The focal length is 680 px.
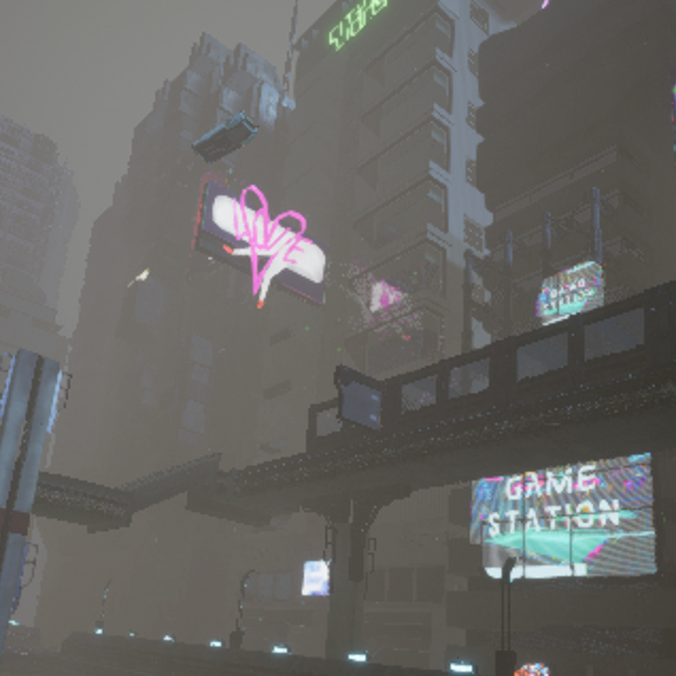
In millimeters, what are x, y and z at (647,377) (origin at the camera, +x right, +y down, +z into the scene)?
(9860, 1558, 24086)

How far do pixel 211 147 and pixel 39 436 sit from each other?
69.7 feet

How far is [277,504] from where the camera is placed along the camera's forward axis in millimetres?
41964

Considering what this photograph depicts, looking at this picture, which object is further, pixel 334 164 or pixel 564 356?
pixel 334 164

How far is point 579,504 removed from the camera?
3490 cm

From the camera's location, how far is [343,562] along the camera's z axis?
34.9m

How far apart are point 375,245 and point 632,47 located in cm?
2510

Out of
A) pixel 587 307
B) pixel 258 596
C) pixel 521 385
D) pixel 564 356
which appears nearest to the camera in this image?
pixel 521 385

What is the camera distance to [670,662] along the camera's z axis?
96.4ft

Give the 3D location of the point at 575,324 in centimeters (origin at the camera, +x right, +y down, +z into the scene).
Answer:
(853, -20, 2733)

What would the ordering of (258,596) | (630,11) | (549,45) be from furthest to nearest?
1. (258,596)
2. (549,45)
3. (630,11)

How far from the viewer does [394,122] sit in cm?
6913

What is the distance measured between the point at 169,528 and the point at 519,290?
151 feet

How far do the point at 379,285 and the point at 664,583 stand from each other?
35429mm

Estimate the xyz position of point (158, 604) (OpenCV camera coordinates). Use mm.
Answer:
(-19236, 28627, 67401)

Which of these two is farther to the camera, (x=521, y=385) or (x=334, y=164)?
(x=334, y=164)

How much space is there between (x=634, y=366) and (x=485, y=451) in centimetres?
700

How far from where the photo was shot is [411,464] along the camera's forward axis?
105ft

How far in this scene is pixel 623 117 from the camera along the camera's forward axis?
145 ft

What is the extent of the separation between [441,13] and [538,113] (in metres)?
27.3

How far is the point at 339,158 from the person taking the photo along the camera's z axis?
73.2m

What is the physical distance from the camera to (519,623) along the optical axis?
34740mm
